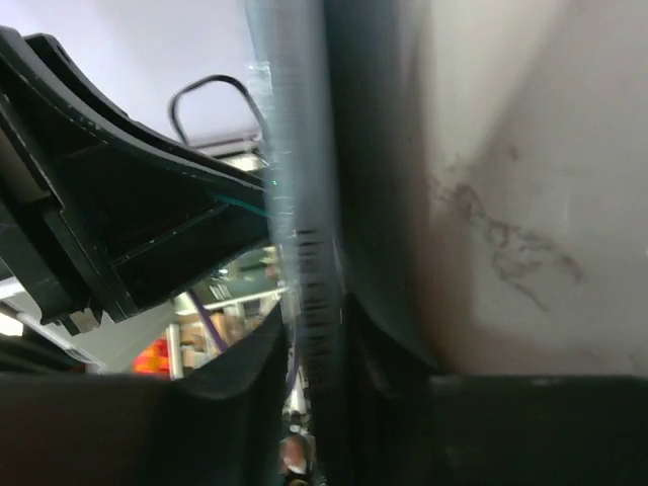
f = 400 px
Camera-to-spot at pixel (512, 367) range, in inches?
Approx. 2.7 inches.
Please give distance of the spot at pixel (115, 438) from the spot at pixel (512, 367). (Unit: inches)
Approx. 2.4 inches.
Compute the depth of the spot at pixel (287, 177) in camera coordinates. (Unit: inches)
Approx. 3.3 inches.
